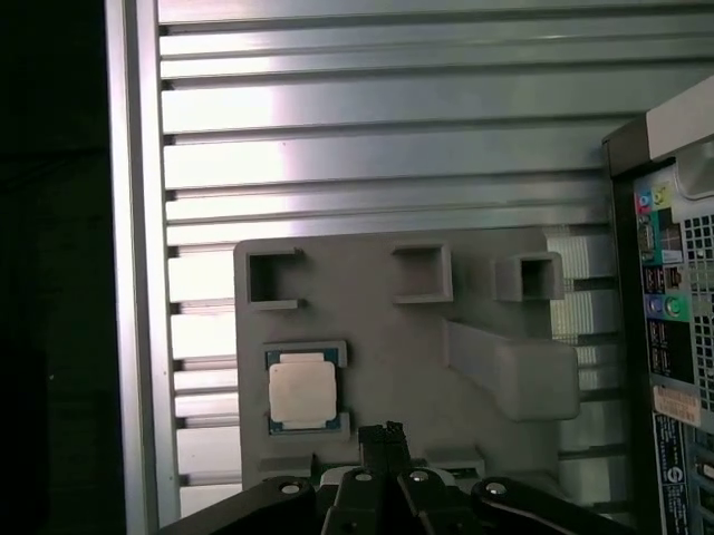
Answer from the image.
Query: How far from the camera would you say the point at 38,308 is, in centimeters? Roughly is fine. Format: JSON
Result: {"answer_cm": 113}
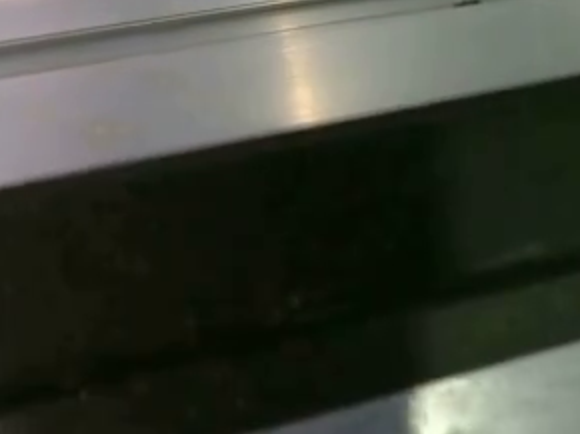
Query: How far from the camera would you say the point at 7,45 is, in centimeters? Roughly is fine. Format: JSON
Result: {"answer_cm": 20}
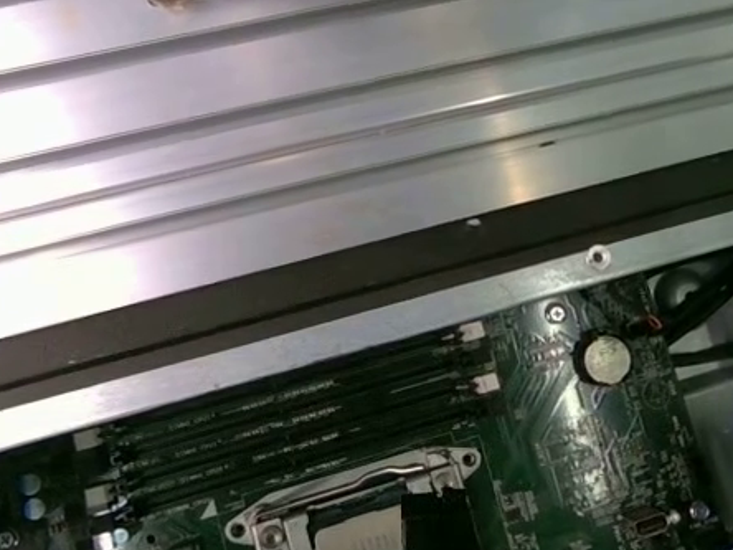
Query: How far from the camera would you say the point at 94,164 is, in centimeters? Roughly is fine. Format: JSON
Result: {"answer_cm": 29}
